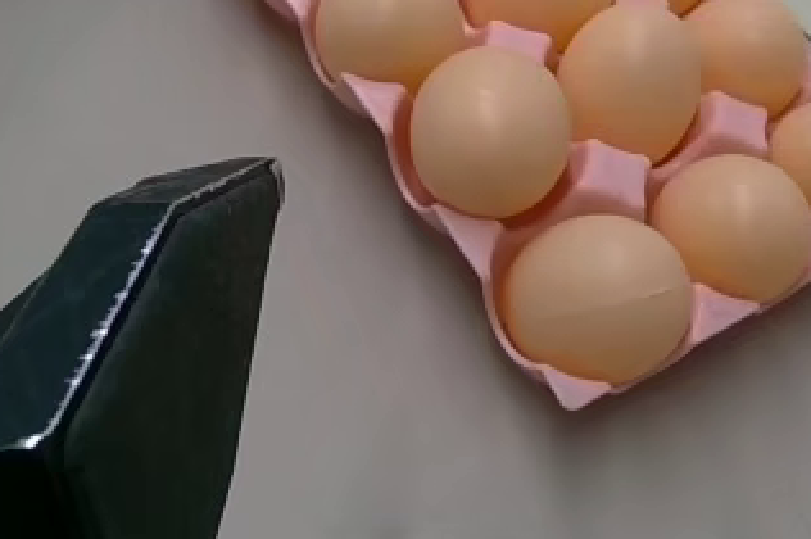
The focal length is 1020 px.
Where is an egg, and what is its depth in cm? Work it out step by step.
Location: (596, 296)
Opposite edges: (505, 276), (691, 316)
Span in the image = sqrt((691 - 505)**2 + (316 - 276)**2) = 190 px
Physical span ~ 4.3 cm
Distance from the camera = focal length * physical span / span in the image = 1020 * 4.3 / 190 = 23.1 cm
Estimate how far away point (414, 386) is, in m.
0.24
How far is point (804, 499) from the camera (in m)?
0.24
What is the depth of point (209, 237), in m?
0.08
